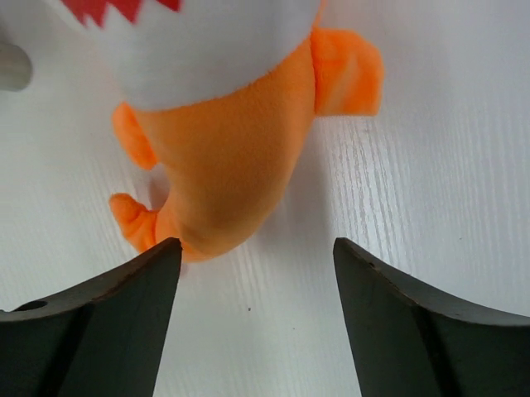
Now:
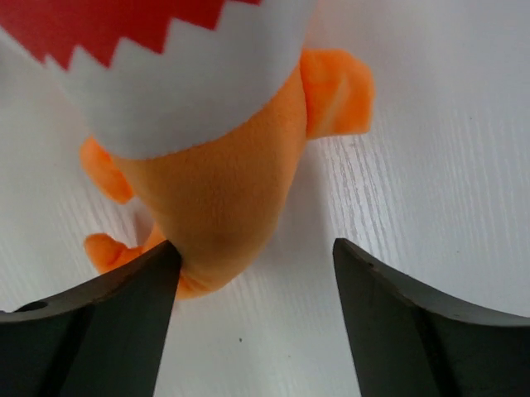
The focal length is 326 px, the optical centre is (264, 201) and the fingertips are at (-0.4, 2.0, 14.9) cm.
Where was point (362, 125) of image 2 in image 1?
[370, 106]
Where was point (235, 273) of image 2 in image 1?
[240, 239]
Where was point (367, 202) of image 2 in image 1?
[376, 185]
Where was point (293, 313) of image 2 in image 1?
[296, 285]
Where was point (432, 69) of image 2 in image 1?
[443, 64]
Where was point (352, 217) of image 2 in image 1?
[361, 199]
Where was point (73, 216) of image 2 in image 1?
[103, 181]
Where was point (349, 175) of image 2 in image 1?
[361, 159]
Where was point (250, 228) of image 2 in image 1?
[254, 193]
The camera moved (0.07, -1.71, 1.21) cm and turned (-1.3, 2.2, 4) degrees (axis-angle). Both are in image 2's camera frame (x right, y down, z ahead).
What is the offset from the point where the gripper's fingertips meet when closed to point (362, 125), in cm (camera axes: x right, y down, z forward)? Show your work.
Match in image 1: (370, 106)
Lens distortion: small
With the camera's turn undone = (370, 106) rotated by (1.3, -2.2, -4) degrees = (350, 92)
Disparity in y = 92 - 125 = -33 px
Pixels from centre = 92 - 201 = -109 px
Depth = (focal length * move down - pixels from centre * move ahead) / disparity = (326 * (-1.71) - (-109) * 1.21) / (-33) = (-557.46 - (-131.89)) / (-33) = -425.57 / (-33) = 12.9 cm
Right of the camera = (x - centre x) * depth / focal length = (362 - 264) * 12.9 / 326 = 3.9 cm
Down from the camera = (y - centre y) * depth / focal length = (125 - 201) * 12.9 / 326 = -3.0 cm
Offset = (right, down, depth) - fingertips = (3.9, -3.0, 12.9) - (-0.4, 2.0, 14.9) = (4.3, -5.0, -2.0) cm
Between the fingers? no
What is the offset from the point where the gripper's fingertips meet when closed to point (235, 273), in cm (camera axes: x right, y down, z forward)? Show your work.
Match in image 1: (240, 239)
Lens distortion: small
With the camera's turn undone = (240, 239) rotated by (1.3, -2.2, -4) degrees = (230, 234)
Disparity in y = 234 - 273 = -39 px
Pixels from centre = 234 - 201 = 33 px
Depth = (focal length * move down - pixels from centre * move ahead) / disparity = (326 * (-1.71) - 33 * 1.21) / (-39) = (-557.46 - 39.93) / (-39) = -597.39 / (-39) = 15.3 cm
Right of the camera = (x - centre x) * depth / focal length = (235 - 264) * 15.3 / 326 = -1.4 cm
Down from the camera = (y - centre y) * depth / focal length = (273 - 201) * 15.3 / 326 = 3.4 cm
Offset = (right, down, depth) - fingertips = (-1.4, 3.4, 15.3) - (-0.4, 2.0, 14.9) = (-1.0, 1.4, 0.4) cm
Between the fingers? maybe
